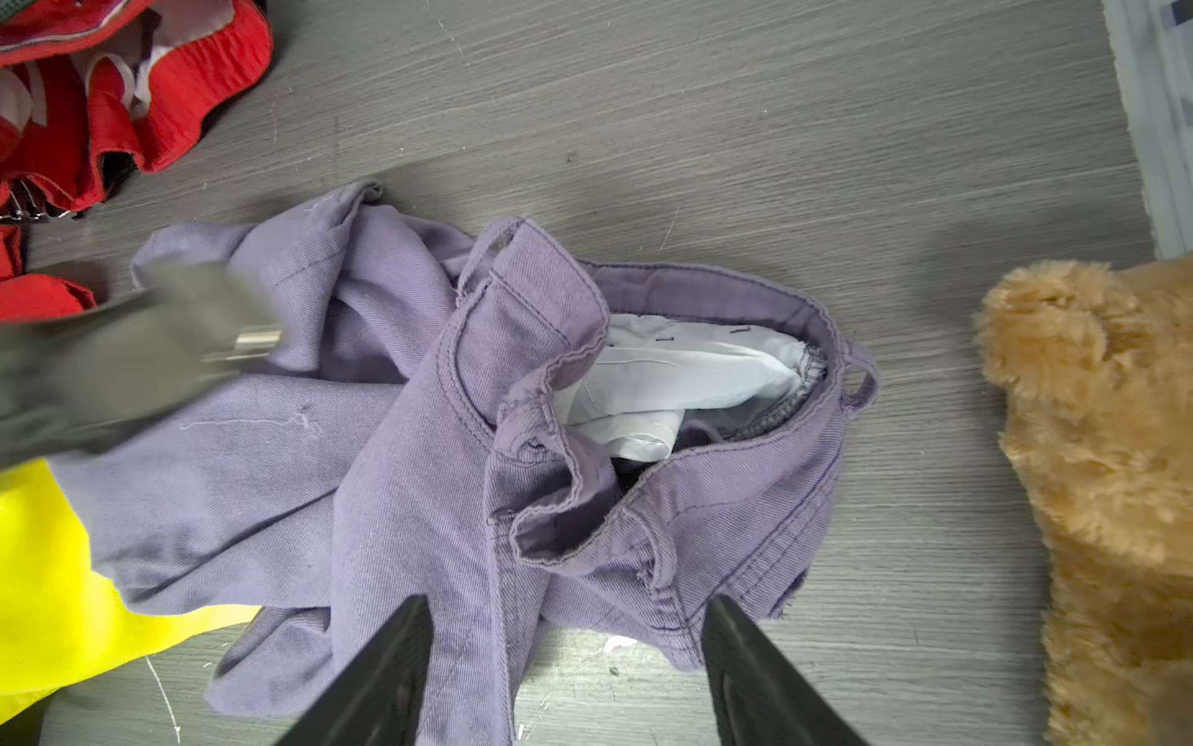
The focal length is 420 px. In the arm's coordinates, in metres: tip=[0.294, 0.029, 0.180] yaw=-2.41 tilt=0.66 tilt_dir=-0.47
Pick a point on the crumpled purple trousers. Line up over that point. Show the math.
Crumpled purple trousers: pixel (517, 419)
Spot straight below the gripper: (624, 546)
Offset right in the image: about -0.037 m
Offset up in the image: about 0.044 m
Image right, in the arm's axes = (cos(yaw), sin(yaw)) = (cos(-2.41), sin(-2.41)) = (-0.744, -0.668)
Image up, in the arm's axes = (-sin(yaw), cos(yaw)) = (0.668, -0.744)
Move = offset right * image right + offset up * image up = -0.037 * (-0.744, -0.668) + 0.044 * (0.668, -0.744) = (0.057, -0.008) m
Goal = tip + move = (0.294, 0.029) + (0.057, -0.008) = (0.351, 0.021) m
Length of the move = sqrt(0.057^2 + (-0.008)^2) = 0.058 m
Lined up before the move (within 0.02 m)? 0.058 >= 0.02, so no
